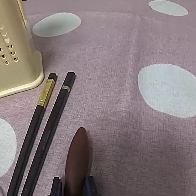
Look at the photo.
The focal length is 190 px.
| the surface at (74, 148) distance to camera | 5 inches |
| depth reading for the pink polka-dot tabletop near (167, 151) | 5 inches |
| the black chopsticks near (47, 134) distance to camera | 6 inches |
| the wooden-handled knife near (77, 164) depth | 5 inches |
| the surface at (5, 31) / the wooden-handled knife near (77, 164) distance | 5 inches |
| Euclidean the surface at (133, 7)–the black chopsticks near (47, 134) | 10 inches |
| the pink polka-dot tabletop near (167, 151) to the surface at (74, 148) straight line | 3 inches |
| nearer the camera, the surface at (133, 7) or the surface at (97, 176) | the surface at (97, 176) |
